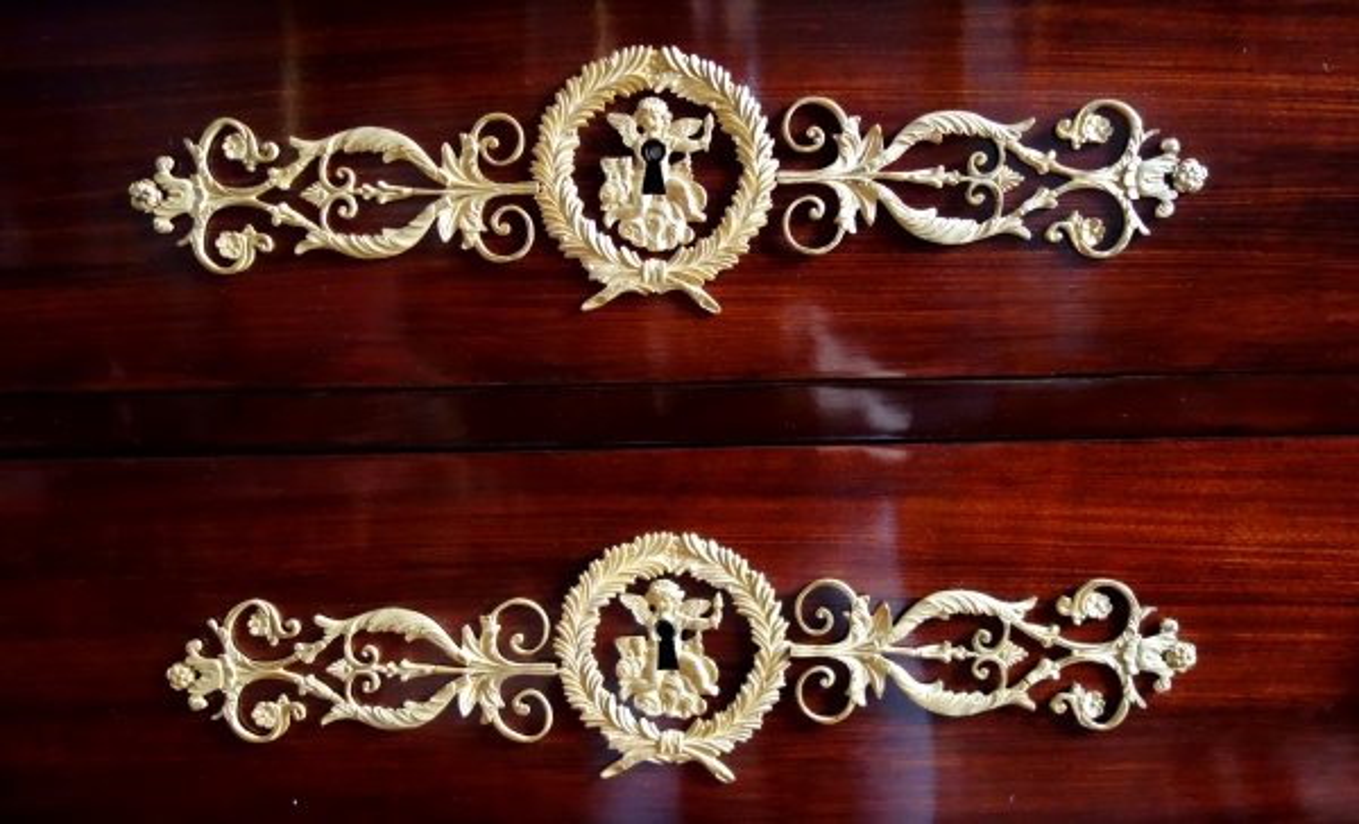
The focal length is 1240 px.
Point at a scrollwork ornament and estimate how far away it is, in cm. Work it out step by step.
Pixel: (673, 659)
Edge pixels: (166, 677), (1190, 650)
Size in the image = sqrt((1190 - 166)^2 + (677 - 650)^2) = 1024 px
Actual size ≈ 26.8 cm
Distance from the camera = focal length * actual size / size in the image = 1240 * 26.8 / 1024 = 32.5 cm
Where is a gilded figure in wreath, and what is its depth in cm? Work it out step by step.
Pixel: (655, 177)
Edge pixels: (648, 250), (662, 100)
Size in the image = sqrt((662 - 648)^2 + (250 - 100)^2) = 151 px
Actual size ≈ 3.8 cm
Distance from the camera = focal length * actual size / size in the image = 1240 * 3.8 / 151 = 31.2 cm
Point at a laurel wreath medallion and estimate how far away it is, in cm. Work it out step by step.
Pixel: (603, 243)
Edge pixels: (651, 293), (653, 48)
Size in the image = sqrt((653 - 651)^2 + (293 - 48)^2) = 245 px
Actual size ≈ 6.1 cm
Distance from the camera = focal length * actual size / size in the image = 1240 * 6.1 / 245 = 30.9 cm
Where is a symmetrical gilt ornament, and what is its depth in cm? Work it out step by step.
Pixel: (664, 182)
Edge pixels: (130, 191), (1199, 173)
Size in the image = sqrt((1199 - 130)^2 + (191 - 173)^2) = 1069 px
Actual size ≈ 26.9 cm
Distance from the camera = focal length * actual size / size in the image = 1240 * 26.9 / 1069 = 31.2 cm
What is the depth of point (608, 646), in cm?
32.7
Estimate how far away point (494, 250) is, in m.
0.318
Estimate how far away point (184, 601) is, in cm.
32.8
